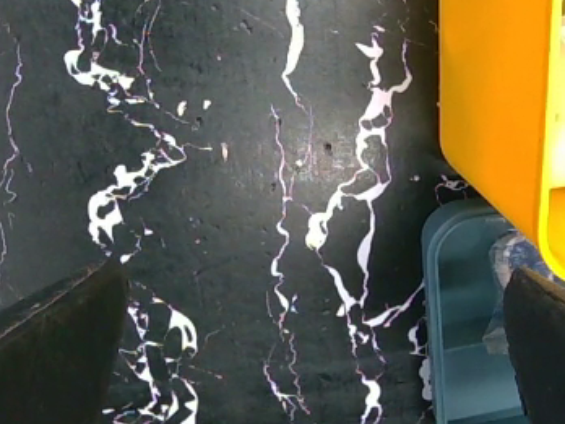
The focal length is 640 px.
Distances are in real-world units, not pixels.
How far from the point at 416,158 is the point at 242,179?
8.9 centimetres

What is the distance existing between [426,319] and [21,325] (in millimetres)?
283

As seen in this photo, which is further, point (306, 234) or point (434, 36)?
point (306, 234)

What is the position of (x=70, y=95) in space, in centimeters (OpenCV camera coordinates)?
(-9.7, -5.4, 29.6)

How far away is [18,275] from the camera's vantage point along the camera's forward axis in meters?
0.33

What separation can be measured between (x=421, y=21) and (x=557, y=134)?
0.09 m

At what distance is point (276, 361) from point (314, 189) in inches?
4.01

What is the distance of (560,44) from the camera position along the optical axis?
21.7 cm

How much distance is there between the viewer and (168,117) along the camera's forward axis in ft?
1.00

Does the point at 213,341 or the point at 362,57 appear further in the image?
the point at 213,341

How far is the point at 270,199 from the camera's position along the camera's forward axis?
32.3 centimetres

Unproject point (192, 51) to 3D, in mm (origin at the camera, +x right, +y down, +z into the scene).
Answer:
(-41, -74, 294)

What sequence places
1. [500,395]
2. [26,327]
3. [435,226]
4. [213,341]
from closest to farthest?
[26,327], [435,226], [213,341], [500,395]

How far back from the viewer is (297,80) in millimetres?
302

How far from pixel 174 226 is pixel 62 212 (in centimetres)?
5.4

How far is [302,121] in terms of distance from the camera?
310mm

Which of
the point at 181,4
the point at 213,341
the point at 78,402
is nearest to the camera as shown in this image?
the point at 78,402

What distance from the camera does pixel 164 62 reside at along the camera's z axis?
0.29m

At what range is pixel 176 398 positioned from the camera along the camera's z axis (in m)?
0.36

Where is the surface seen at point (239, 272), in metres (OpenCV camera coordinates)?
(-0.022, 0.031, 0.335)

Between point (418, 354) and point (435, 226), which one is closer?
point (435, 226)

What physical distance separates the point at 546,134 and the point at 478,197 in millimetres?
127

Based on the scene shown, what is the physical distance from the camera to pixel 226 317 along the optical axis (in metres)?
0.34
